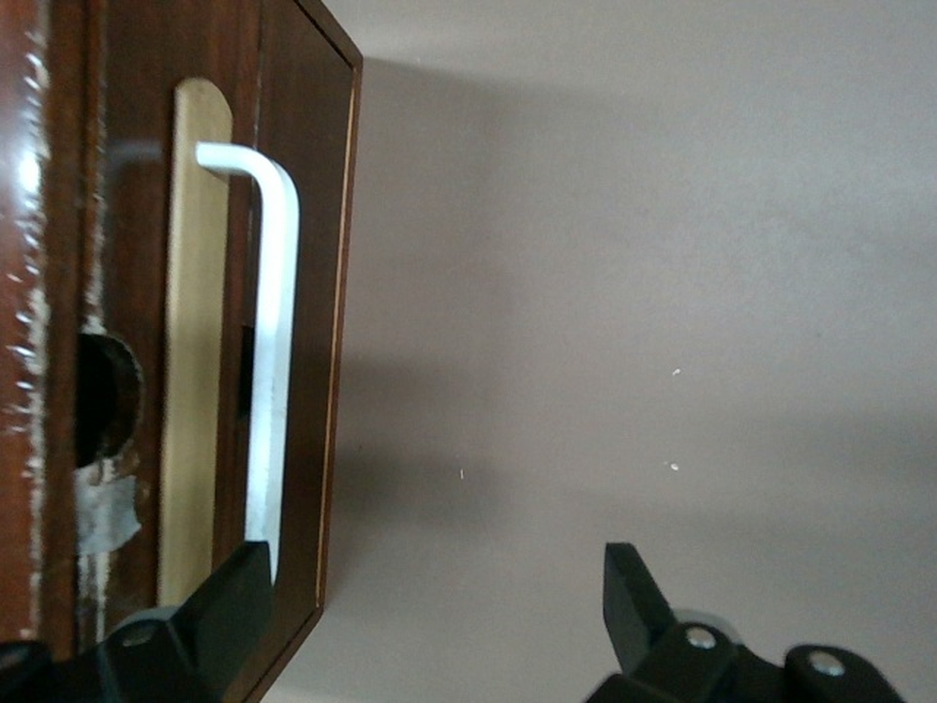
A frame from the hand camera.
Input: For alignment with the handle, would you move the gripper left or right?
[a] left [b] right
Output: [a] left
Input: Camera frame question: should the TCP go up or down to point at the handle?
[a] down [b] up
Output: [b] up
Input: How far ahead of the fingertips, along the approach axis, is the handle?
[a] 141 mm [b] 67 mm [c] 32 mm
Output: [c] 32 mm
